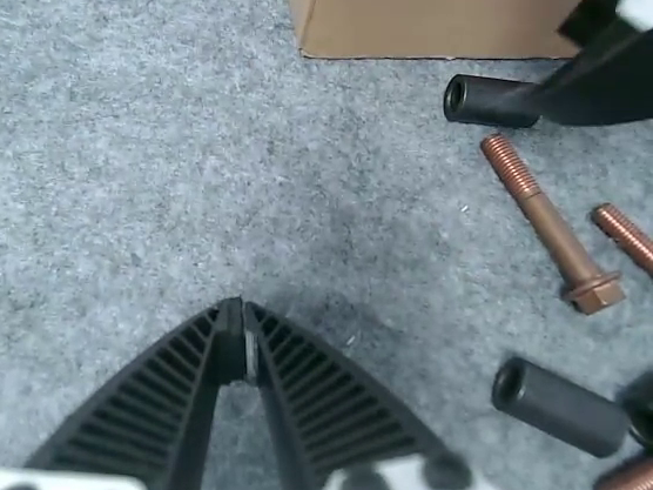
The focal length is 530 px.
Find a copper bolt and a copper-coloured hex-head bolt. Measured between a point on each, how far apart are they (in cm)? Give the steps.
Copper bolt: at (635, 243), depth ~ 19.9 cm
Copper-coloured hex-head bolt: at (594, 288), depth ~ 17.9 cm
Gap across the image ~ 3.1 cm
Depth gap = 19.9 - 17.9 = 2.0 cm
Straight-line distance = sqrt(gap across the image**2 + depth gap**2) = sqrt(3.1**2 + 2.0**2) = 3.7 cm
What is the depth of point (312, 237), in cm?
18.5
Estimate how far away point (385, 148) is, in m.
0.207
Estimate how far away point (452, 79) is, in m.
0.214
